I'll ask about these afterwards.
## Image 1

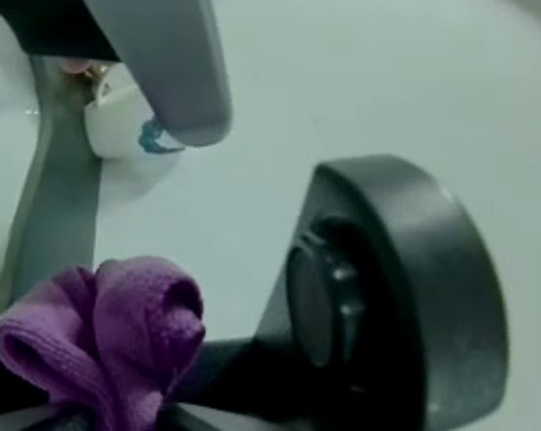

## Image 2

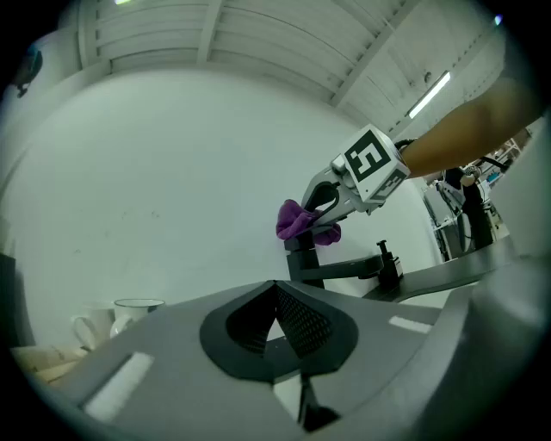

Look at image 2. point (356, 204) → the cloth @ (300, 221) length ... 9.8 cm
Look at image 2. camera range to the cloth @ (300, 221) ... 22.7 cm
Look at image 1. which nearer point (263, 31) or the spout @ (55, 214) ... the spout @ (55, 214)
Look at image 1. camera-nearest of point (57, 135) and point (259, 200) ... point (57, 135)
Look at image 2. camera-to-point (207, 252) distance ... 21.7 cm
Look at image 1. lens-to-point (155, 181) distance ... 28.6 cm
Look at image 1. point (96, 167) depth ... 26.8 cm
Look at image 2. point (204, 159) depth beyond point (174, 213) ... 7.7 cm
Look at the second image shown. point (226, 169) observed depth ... 30.8 cm
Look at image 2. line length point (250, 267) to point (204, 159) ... 28.8 cm
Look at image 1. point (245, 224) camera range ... 26.8 cm
